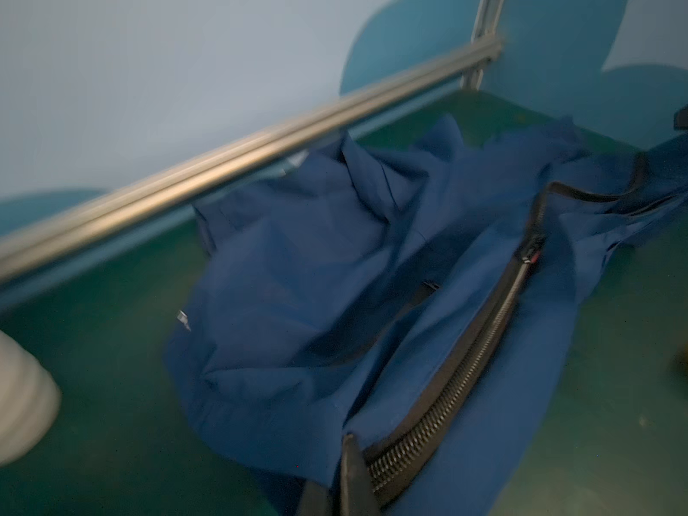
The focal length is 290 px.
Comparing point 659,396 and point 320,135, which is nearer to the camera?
point 659,396

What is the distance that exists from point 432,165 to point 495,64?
481 mm

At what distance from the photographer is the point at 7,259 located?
0.330 meters

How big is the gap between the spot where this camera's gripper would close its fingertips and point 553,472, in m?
0.281

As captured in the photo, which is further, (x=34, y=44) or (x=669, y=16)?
(x=669, y=16)

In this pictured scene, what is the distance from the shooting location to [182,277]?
40.1cm

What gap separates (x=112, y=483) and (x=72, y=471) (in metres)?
0.045

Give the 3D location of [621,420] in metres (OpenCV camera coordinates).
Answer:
(0.273, 0.149, 0.280)

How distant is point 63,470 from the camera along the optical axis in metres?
0.253

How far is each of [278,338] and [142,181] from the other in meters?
0.306

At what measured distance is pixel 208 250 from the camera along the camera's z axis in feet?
1.380

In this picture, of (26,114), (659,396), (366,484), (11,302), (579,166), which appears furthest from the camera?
(579,166)

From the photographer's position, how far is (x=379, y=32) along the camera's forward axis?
1.808ft

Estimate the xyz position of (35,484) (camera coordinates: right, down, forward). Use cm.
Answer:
(-29.4, 19.9, 24.6)

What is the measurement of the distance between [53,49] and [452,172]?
0.485m

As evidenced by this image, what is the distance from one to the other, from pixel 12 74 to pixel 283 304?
354mm

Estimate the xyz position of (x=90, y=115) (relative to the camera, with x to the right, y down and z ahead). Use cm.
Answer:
(-30.9, -16.1, 35.6)

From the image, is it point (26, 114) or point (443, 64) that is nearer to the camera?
point (26, 114)

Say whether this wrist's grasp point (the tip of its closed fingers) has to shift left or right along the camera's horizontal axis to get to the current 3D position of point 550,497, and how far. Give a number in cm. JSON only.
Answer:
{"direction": "right", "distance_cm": 18.3}

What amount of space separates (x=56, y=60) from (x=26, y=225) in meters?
0.193

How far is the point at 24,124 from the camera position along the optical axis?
324 millimetres

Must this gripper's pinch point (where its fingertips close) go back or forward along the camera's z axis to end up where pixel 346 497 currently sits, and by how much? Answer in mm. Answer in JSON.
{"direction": "back", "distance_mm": 25}

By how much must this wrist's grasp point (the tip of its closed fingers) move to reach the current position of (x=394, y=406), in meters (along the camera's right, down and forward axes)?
(0.024, -0.003, 0.022)

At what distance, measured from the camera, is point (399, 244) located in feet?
1.165

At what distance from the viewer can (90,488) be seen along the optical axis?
245 mm

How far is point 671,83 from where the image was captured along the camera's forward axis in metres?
0.539

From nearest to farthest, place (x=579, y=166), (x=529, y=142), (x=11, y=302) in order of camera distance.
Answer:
(x=11, y=302) → (x=579, y=166) → (x=529, y=142)
